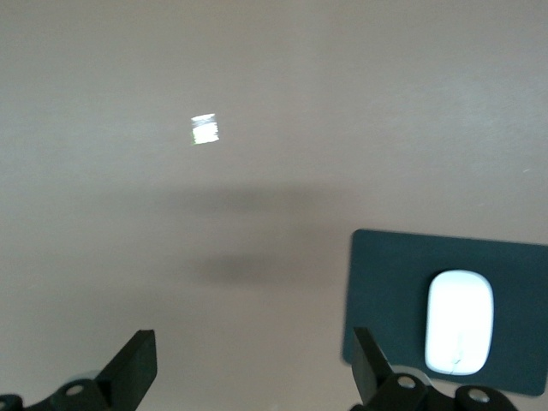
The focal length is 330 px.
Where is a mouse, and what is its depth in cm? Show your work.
Location: (461, 322)
Endpoints: (427, 320), (492, 324)
Span in pixels = sqrt((492 - 427)^2 + (324 - 320)^2) = 65 px
Physical span ≈ 6.3 cm
Depth = focal length * physical span / span in pixels = 330 * 6.3 / 65 = 32.0 cm
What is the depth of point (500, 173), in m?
0.316
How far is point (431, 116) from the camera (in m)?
0.320
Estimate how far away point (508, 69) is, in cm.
29.9
